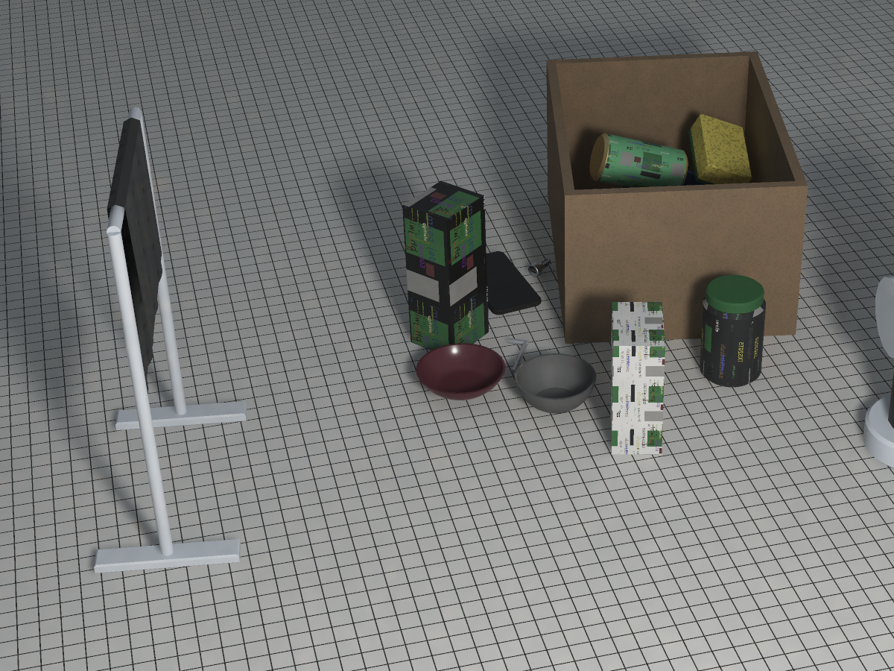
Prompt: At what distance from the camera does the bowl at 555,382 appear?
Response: 2.19 m.

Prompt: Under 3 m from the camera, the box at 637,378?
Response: Yes.

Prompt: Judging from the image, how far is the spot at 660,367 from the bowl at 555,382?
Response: 0.22 m.

